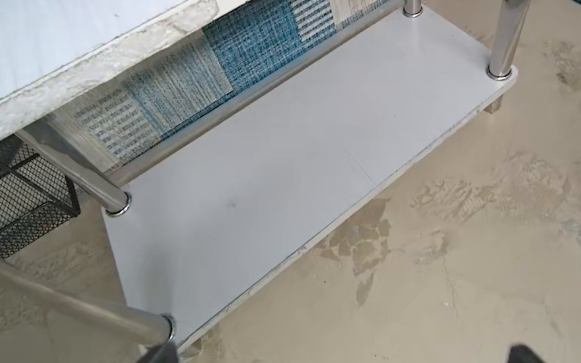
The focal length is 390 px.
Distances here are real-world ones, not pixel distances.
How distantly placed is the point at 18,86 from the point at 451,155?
446 millimetres

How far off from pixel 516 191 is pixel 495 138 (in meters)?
0.072

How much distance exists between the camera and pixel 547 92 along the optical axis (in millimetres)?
484

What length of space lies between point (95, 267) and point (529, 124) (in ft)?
1.914

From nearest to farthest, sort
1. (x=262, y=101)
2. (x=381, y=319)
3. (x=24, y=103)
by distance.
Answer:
(x=24, y=103) → (x=381, y=319) → (x=262, y=101)

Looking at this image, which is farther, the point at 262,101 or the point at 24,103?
the point at 262,101

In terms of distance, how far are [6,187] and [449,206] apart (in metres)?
0.554

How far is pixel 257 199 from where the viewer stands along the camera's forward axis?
0.452m

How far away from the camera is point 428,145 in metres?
0.426

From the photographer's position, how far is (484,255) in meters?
0.422

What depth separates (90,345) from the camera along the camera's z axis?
19.81 inches

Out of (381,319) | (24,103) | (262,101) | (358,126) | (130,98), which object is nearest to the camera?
(24,103)

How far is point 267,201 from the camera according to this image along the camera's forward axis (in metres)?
0.449

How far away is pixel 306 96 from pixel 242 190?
14.1 centimetres

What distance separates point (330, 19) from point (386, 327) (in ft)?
1.526

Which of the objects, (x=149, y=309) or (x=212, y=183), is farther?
(x=212, y=183)

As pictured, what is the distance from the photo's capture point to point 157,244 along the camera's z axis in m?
0.460

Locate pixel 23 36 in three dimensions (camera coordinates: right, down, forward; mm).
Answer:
(-123, -64, 190)

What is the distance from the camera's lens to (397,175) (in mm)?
428

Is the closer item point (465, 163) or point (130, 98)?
point (465, 163)

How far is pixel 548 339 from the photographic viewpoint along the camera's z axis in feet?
1.228

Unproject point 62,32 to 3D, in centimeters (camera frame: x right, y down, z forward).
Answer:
(-10.3, -6.5, 18.4)

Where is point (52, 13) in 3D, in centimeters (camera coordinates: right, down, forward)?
(-11.5, -7.7, 19.4)
